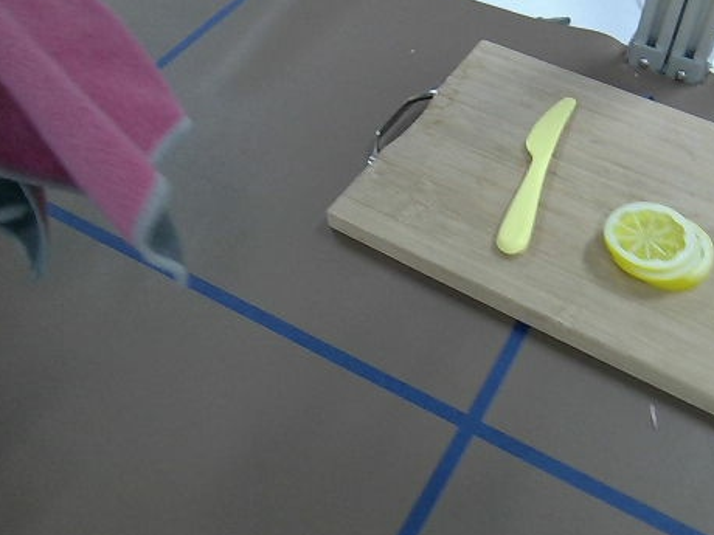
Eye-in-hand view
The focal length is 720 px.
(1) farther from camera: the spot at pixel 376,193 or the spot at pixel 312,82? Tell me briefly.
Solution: The spot at pixel 312,82 sits farther back.
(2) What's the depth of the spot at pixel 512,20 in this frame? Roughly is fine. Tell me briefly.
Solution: Its depth is about 26 in.
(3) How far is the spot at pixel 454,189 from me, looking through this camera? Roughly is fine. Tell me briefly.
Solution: I'd estimate 21 in.
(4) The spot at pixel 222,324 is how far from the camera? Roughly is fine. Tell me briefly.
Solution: The spot at pixel 222,324 sits about 19 in away.
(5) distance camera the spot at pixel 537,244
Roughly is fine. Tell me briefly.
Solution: Somewhere near 19 in.
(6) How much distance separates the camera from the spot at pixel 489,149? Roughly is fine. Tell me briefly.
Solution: 21 in.
